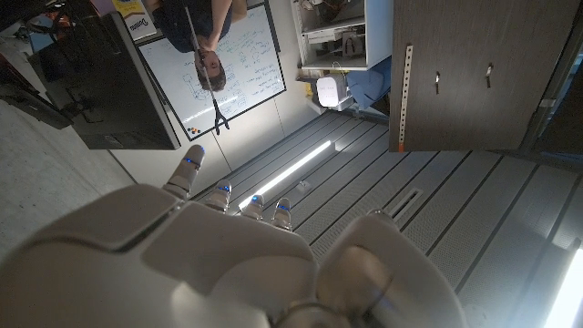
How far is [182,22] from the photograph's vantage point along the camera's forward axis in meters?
1.29

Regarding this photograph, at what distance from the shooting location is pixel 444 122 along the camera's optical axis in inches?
37.43

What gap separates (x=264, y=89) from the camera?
1846mm

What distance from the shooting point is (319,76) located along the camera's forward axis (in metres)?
1.76

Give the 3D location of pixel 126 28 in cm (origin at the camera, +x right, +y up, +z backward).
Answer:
(-47.9, 37.4, -57.5)

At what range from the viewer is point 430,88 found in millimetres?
911

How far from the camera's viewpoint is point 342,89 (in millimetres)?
1552

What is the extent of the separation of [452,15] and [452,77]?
0.21 m

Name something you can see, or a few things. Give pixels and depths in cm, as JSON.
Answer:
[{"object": "whiteboard", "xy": [231, 55], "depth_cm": 166.3}]

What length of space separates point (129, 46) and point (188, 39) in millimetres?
961

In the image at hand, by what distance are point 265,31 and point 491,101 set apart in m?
1.55

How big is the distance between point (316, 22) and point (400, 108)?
1159 mm

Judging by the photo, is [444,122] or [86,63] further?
[444,122]

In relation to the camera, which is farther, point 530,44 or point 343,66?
point 343,66

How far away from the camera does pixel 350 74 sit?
129.8cm

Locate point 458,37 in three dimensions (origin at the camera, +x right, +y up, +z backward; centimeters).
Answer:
(61.7, 46.4, -76.2)

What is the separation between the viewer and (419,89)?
0.94m

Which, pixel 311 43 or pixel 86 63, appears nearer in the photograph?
pixel 86 63
